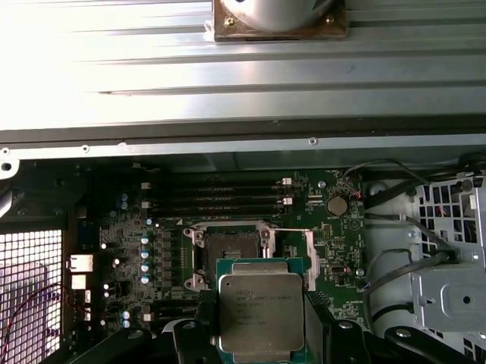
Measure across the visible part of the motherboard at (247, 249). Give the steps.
Real size ≈ 28.4 cm
Edge pixels: (99, 253), (364, 246)
Size in the image = sqrt((364 - 99)^2 + (253 - 246)^2) = 265 px
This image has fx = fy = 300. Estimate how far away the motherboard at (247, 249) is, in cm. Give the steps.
Distance from the camera = focal length * real size / size in the image = 300 * 28.4 / 265 = 32.2 cm
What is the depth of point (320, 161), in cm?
28.1
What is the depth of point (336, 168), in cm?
32.7
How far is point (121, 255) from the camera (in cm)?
32.4
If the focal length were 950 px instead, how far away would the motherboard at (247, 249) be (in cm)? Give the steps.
Distance from the camera = focal length * real size / size in the image = 950 * 28.4 / 265 = 101.8 cm
